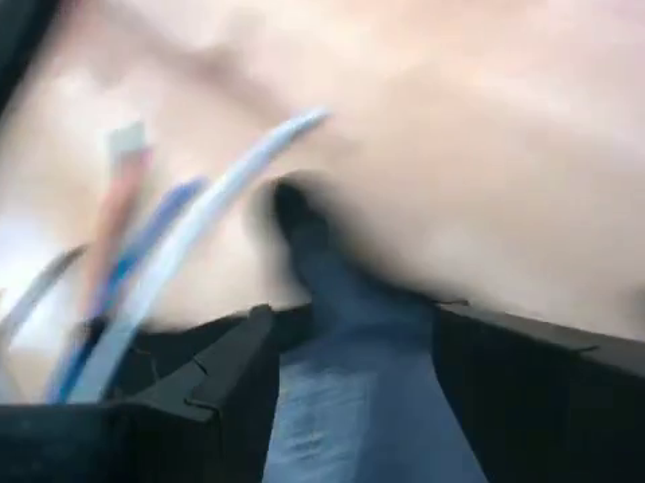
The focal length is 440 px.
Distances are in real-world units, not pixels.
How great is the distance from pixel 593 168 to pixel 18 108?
394 mm

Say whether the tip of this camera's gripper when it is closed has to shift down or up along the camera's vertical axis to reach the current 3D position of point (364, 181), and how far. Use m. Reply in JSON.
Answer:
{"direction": "up", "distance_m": 0.042}

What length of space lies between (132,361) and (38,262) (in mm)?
128

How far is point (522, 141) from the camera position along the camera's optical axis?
0.470 feet

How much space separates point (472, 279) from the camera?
0.466ft

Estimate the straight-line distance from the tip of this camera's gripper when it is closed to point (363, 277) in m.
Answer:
0.051

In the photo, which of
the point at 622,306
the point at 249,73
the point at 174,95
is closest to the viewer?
the point at 622,306

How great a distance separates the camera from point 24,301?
276mm

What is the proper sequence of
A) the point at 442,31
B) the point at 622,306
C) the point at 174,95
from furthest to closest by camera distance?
1. the point at 174,95
2. the point at 442,31
3. the point at 622,306

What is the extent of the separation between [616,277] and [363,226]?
81 millimetres

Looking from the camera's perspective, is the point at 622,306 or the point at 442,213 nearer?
the point at 622,306

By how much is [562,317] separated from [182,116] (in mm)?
202

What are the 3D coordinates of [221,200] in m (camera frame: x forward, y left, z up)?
(0.206, 0.048, 0.020)

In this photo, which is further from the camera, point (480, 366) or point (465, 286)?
point (465, 286)

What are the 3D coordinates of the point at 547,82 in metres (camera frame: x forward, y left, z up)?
(0.143, -0.074, 0.052)

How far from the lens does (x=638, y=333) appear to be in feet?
0.386

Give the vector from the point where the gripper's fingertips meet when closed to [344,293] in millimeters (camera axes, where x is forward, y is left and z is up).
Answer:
(50, 0, 0)

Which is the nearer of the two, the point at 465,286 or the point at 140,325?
the point at 465,286

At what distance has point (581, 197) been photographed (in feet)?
0.431

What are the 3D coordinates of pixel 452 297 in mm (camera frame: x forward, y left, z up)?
(144, -43, -18)

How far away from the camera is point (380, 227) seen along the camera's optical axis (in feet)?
0.532

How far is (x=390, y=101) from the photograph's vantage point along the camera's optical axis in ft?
0.561

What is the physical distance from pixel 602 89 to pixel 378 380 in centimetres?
11.6

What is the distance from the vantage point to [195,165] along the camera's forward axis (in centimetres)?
22.0

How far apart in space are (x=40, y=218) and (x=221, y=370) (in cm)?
28.3

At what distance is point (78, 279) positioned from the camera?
251 millimetres

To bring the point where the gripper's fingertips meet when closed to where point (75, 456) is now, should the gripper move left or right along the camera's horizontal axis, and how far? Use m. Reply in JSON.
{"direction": "left", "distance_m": 0.029}
